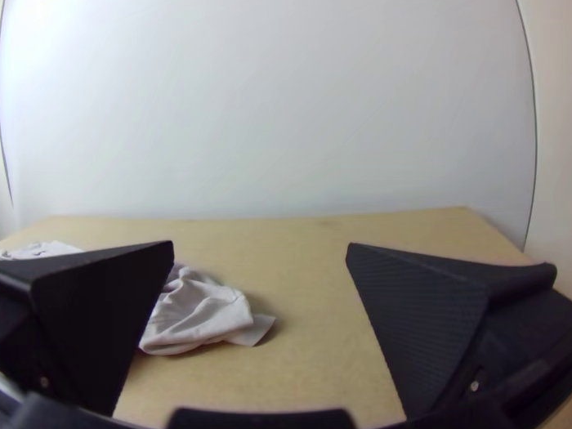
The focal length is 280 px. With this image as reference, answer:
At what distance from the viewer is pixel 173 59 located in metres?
0.524

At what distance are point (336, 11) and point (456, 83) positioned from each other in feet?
1.071

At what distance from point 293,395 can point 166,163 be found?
1.873ft

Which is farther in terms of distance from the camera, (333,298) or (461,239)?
(461,239)

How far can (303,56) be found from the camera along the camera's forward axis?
51.1 centimetres

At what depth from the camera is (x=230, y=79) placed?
53.6cm

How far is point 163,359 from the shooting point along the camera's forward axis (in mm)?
277

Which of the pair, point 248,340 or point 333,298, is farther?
point 333,298

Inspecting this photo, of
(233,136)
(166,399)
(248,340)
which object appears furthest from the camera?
(233,136)

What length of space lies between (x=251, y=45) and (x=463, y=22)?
52.6cm

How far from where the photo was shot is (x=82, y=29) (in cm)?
49.5

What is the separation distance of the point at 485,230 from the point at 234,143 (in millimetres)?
609

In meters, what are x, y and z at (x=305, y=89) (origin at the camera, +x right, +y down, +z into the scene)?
(0.043, -0.255, 0.536)

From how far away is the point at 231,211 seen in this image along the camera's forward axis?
2.143 ft

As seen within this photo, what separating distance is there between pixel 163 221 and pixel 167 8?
53.1 cm

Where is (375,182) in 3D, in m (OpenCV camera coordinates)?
(0.207, -0.069, 0.625)

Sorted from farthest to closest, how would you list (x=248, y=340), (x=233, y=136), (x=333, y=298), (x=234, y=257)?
(x=233, y=136) > (x=234, y=257) > (x=333, y=298) > (x=248, y=340)

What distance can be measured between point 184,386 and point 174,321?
84 millimetres

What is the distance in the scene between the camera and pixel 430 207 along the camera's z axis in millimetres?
641

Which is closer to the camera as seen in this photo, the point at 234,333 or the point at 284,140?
the point at 234,333

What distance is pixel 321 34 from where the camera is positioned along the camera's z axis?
0.493 m

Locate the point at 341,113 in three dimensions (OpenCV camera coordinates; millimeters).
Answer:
(119, -210, 557)

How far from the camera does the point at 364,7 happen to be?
476 mm
